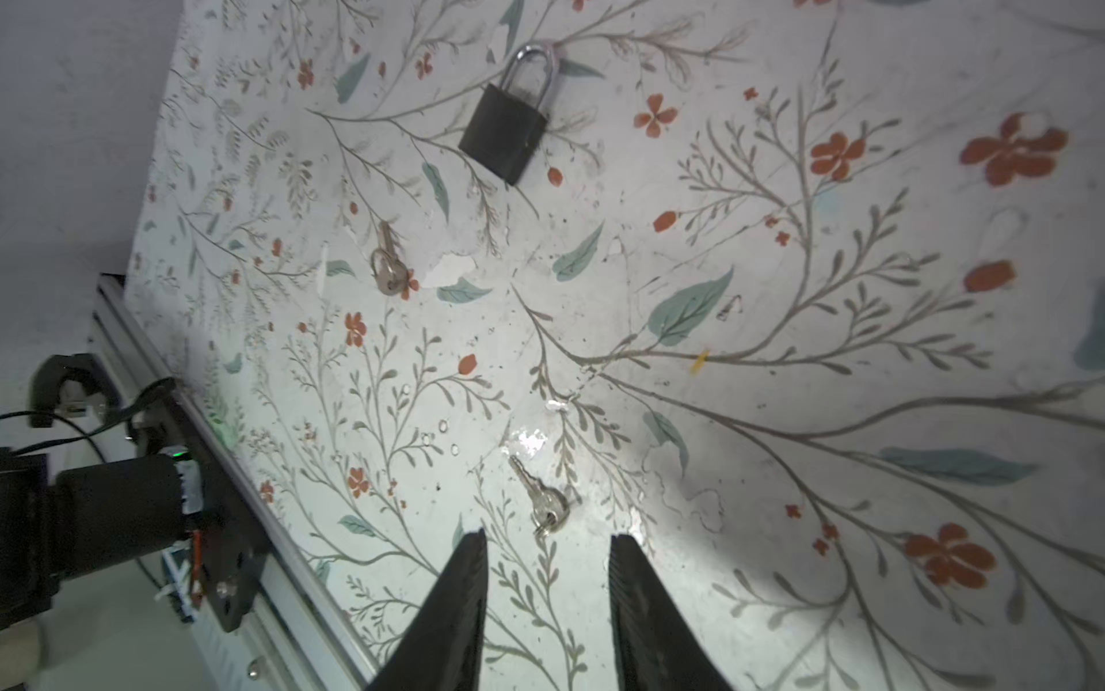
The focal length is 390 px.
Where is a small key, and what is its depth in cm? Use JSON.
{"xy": [550, 505], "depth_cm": 15.3}
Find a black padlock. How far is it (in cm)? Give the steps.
Location: (508, 123)
Edges: (486, 167), (547, 44)
Apparent span = √((547 - 486)² + (167 - 44)²) = 137 px
True span ≈ 5.4 cm
Distance = focal length · true span / apparent span = 390 · 5.4 / 137 = 15.4 cm
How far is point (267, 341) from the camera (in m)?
0.257
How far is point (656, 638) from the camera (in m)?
0.062
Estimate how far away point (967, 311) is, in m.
0.098
